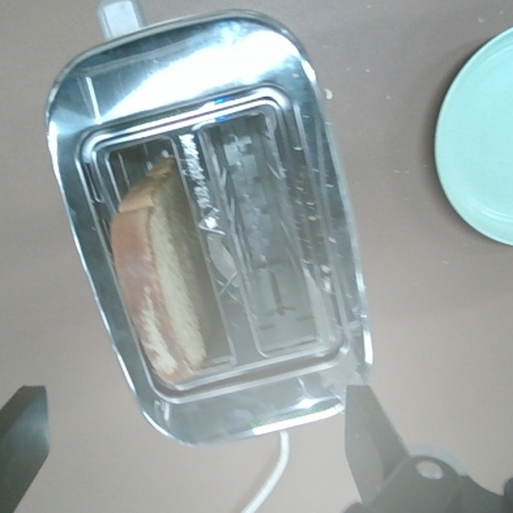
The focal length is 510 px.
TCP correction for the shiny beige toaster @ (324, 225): 2.4 inches right, then 1.6 inches up
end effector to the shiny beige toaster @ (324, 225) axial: 4.7 inches
